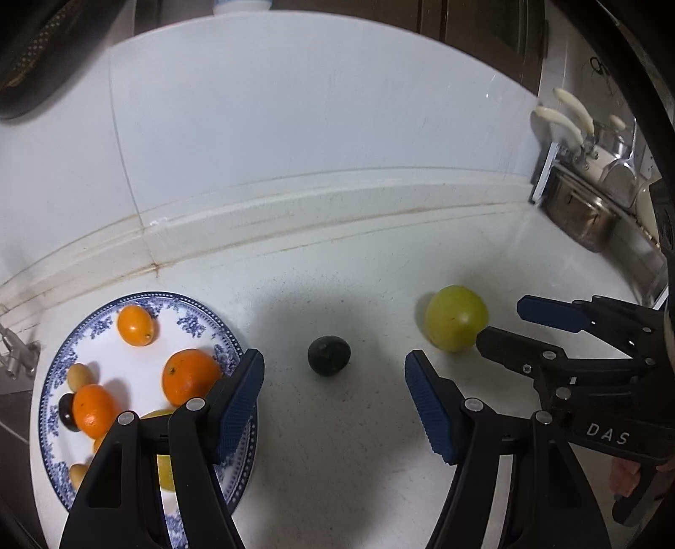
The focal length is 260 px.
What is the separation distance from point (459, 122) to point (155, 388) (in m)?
0.457

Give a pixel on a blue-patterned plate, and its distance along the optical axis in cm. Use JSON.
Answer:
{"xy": [198, 321], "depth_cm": 18.4}

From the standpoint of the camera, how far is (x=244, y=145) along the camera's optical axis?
21.7cm

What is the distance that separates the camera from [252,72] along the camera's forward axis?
16.7cm

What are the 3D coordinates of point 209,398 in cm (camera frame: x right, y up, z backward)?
(-4.5, -4.0, -7.9)

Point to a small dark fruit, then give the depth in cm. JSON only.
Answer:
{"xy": [329, 355], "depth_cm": 16.1}

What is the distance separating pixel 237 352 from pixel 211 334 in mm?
29

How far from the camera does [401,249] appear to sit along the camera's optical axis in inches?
11.13

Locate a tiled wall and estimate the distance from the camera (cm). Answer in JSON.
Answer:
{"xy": [317, 127], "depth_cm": 23.3}

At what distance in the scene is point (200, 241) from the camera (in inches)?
9.87

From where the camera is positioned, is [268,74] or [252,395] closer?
[252,395]

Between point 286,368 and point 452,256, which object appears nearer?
point 286,368

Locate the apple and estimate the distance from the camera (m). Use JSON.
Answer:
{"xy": [456, 323], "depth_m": 0.165}

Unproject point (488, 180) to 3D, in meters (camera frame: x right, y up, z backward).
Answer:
(0.273, 0.189, -0.377)

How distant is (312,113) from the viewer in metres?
0.220

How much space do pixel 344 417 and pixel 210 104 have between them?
0.910ft

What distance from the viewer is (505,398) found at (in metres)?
0.158

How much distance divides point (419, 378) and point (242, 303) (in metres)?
0.167

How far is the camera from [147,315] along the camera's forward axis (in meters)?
0.170

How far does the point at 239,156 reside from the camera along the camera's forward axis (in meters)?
0.222

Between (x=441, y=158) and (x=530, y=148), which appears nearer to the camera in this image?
(x=441, y=158)
